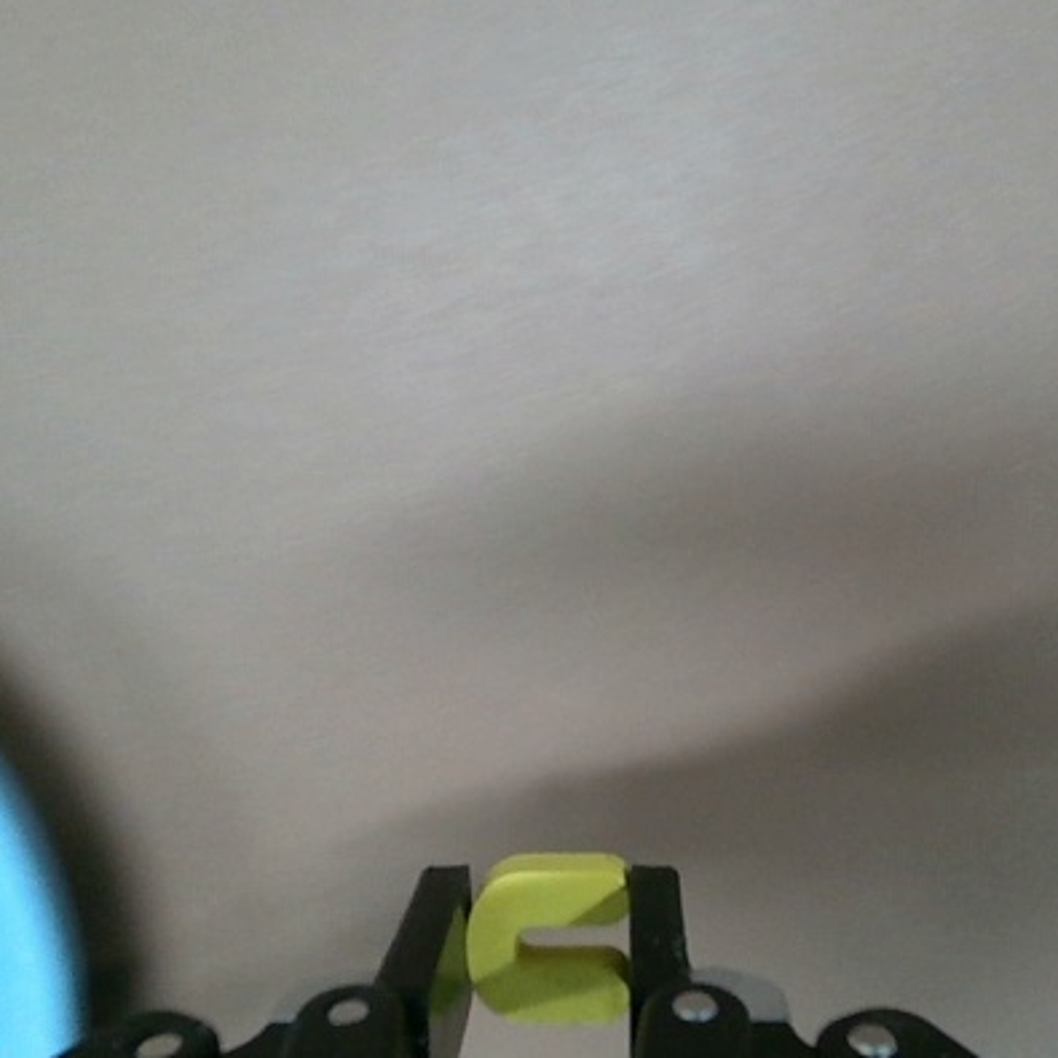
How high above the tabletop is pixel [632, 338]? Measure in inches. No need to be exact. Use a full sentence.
Measured up from the tabletop, pixel [632, 338] is at 0 in.
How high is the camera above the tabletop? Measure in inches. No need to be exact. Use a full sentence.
The camera is 8 in above the tabletop.
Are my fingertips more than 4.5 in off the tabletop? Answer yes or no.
No
